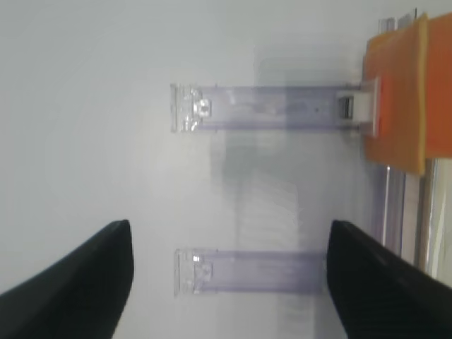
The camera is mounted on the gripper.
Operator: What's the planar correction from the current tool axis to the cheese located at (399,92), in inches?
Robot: You'd move 4.1 inches right and 1.1 inches up.
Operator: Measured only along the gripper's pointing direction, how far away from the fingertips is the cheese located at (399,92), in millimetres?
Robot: Around 104 millimetres forward.
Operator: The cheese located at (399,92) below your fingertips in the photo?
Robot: No.
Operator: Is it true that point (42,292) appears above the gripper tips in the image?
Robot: No.
